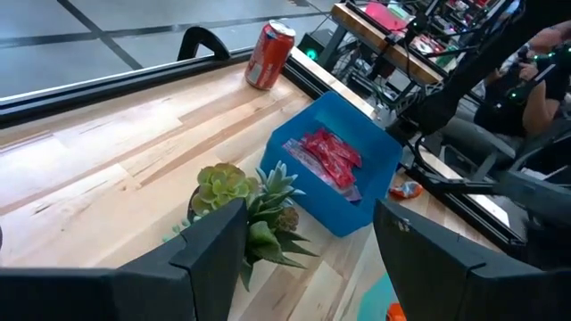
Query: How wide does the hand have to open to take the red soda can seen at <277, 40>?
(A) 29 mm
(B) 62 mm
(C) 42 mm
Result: B
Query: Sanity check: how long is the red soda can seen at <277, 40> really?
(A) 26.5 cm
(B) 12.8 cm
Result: B
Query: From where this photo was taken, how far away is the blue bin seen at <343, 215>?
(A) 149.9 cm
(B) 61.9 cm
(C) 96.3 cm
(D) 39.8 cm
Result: D
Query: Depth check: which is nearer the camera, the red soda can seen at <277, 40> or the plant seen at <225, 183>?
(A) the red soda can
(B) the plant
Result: B
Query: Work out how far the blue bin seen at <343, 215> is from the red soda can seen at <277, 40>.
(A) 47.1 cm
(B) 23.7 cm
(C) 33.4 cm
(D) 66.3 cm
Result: C
